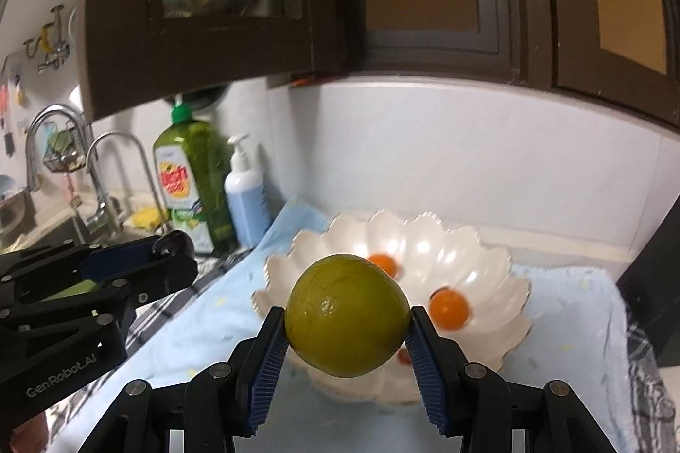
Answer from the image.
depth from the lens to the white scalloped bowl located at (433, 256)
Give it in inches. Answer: Somewhere near 15.1 in.
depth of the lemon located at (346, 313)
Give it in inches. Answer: Somewhere near 3.8 in.
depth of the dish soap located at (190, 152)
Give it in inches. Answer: Somewhere near 14.6 in.
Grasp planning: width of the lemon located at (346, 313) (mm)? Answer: It's about 45 mm across.
